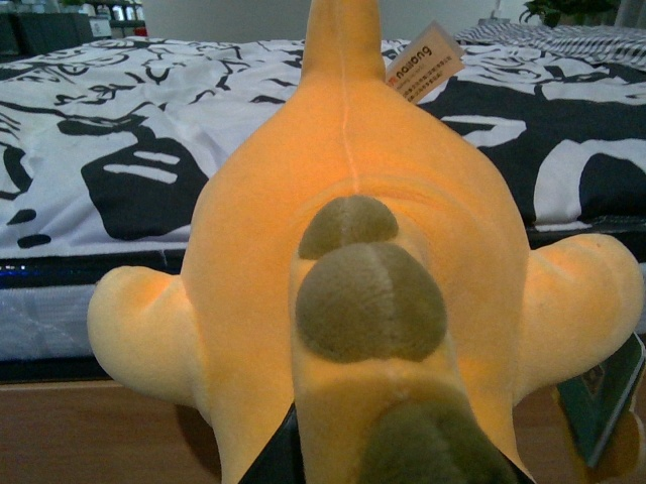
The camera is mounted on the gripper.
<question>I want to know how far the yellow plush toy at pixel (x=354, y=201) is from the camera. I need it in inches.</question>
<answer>2.9in</answer>
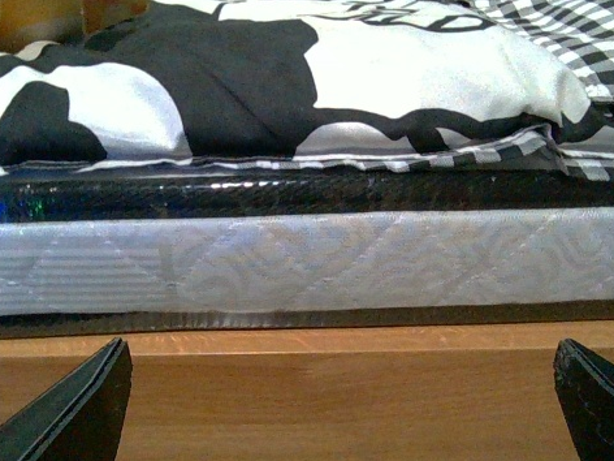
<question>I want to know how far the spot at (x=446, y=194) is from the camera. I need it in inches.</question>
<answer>9.8in</answer>
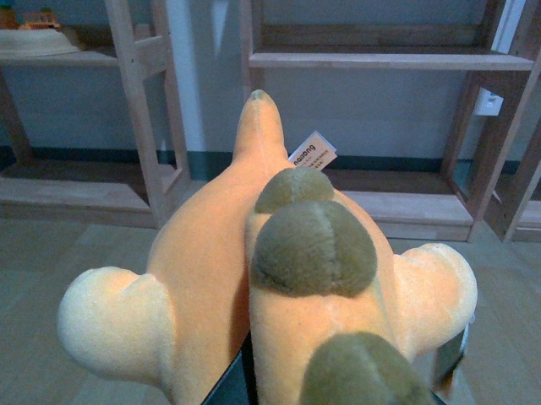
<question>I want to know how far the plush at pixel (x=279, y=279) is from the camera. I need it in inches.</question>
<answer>2.6in</answer>
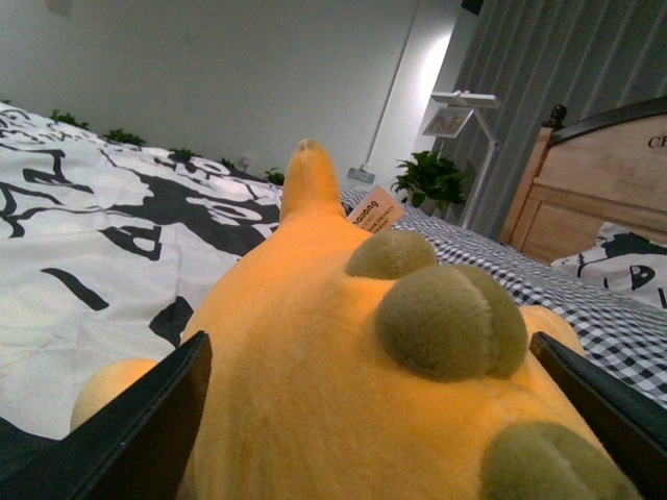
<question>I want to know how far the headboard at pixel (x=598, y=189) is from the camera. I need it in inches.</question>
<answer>57.2in</answer>
